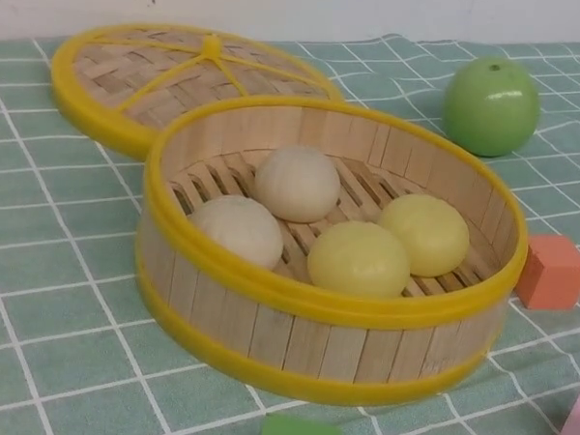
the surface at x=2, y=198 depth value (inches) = 21.2
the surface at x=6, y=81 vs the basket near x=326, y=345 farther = surface at x=6, y=81
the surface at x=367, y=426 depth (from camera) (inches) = 17.0
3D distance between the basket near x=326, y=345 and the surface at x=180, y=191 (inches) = 6.1
